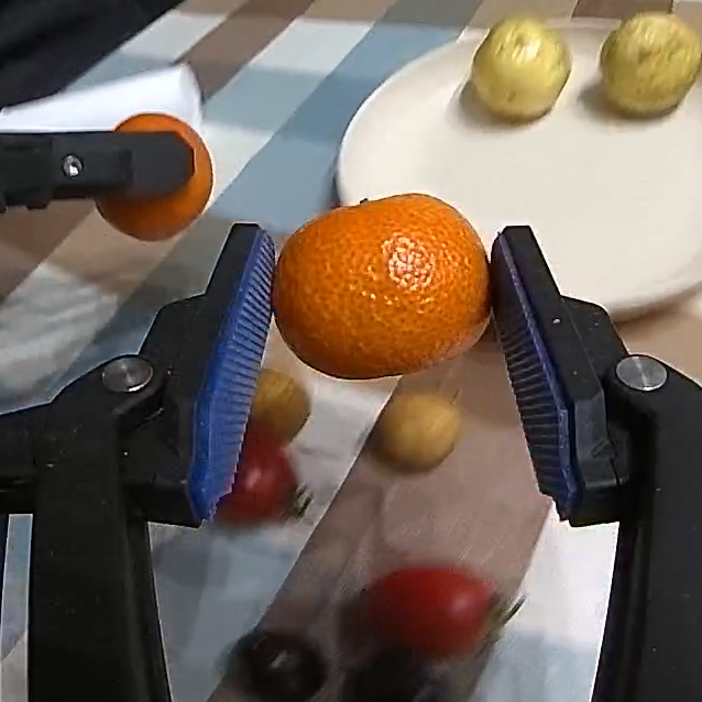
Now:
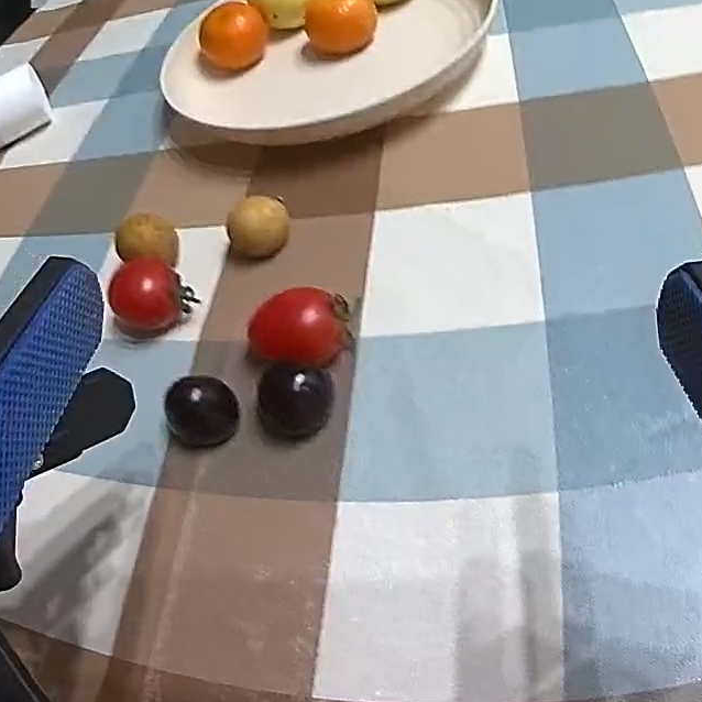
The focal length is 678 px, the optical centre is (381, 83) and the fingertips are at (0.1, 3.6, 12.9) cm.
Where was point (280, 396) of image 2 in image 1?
[384, 696]
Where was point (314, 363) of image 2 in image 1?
[441, 657]
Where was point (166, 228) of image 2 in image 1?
[298, 390]
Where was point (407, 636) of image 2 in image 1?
out of view
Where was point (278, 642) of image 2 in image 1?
out of view
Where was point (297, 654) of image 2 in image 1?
out of view
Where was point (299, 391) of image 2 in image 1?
[413, 701]
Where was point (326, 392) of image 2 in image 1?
[445, 697]
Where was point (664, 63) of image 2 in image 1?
out of view
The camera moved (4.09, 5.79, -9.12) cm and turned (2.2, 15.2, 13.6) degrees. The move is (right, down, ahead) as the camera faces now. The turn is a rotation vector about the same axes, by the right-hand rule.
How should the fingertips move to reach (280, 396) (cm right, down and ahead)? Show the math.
In image 1: (384, 696)
Lens distortion: too large to triangulate
Estimated depth ≈ 19.9 cm
Right of the camera ≈ -3.2 cm
Down from the camera ≈ 10.0 cm
From the fingertips = (right, down, depth) - fingertips = (-3.2, 10.0, 19.9) - (0.1, 3.6, 12.9) = (-3.3, 6.4, 7.0) cm
Would the fingertips close on that exact spot? no
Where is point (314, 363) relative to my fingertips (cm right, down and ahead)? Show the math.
In image 1: (441, 657)
Lens distortion: too large to triangulate
Estimated depth ≈ 21.4 cm
Right of the camera ≈ -2.3 cm
Down from the camera ≈ 9.4 cm
From the fingertips = (right, down, depth) - fingertips = (-2.3, 9.4, 21.4) - (0.1, 3.6, 12.9) = (-2.4, 5.8, 8.5) cm
Would the fingertips close on that exact spot? no
